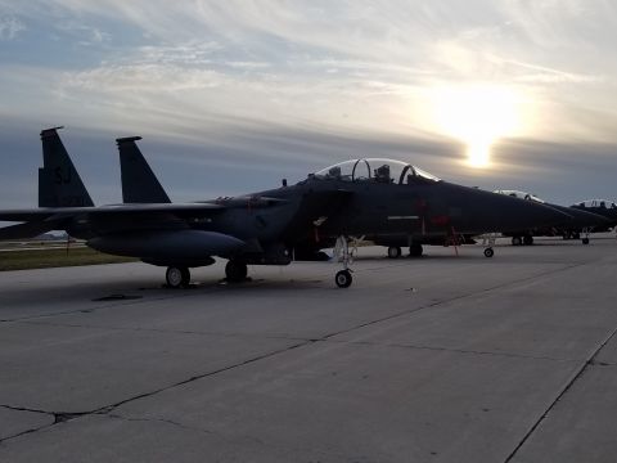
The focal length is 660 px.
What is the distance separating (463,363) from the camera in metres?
5.65

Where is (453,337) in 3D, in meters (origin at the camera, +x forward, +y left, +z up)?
(6.91, -1.53, -1.12)

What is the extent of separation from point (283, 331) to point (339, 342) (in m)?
1.03

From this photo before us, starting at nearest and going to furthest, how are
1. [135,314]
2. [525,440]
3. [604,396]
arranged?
[525,440], [604,396], [135,314]

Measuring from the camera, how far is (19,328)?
8.30 m

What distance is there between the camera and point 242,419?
4174 mm

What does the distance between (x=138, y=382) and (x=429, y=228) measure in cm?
767

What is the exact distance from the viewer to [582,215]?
30387 mm

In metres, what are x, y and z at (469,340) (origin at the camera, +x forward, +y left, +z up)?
(6.74, -1.66, -1.12)

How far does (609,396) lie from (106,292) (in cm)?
1047

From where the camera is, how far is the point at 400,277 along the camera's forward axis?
48.7ft

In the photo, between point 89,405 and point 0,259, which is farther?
point 0,259

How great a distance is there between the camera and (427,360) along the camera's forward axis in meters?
5.77

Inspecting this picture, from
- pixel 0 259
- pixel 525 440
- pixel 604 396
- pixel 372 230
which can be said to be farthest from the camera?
pixel 0 259

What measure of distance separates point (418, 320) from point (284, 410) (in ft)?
13.3

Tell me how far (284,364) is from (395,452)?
7.57ft

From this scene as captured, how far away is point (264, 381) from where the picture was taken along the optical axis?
5180mm

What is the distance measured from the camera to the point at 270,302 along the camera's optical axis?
10428mm

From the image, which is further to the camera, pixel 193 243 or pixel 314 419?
pixel 193 243

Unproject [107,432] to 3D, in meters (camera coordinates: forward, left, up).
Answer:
(3.97, 1.20, -1.20)

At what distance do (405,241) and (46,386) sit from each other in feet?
58.3

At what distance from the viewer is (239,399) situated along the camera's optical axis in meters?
4.66
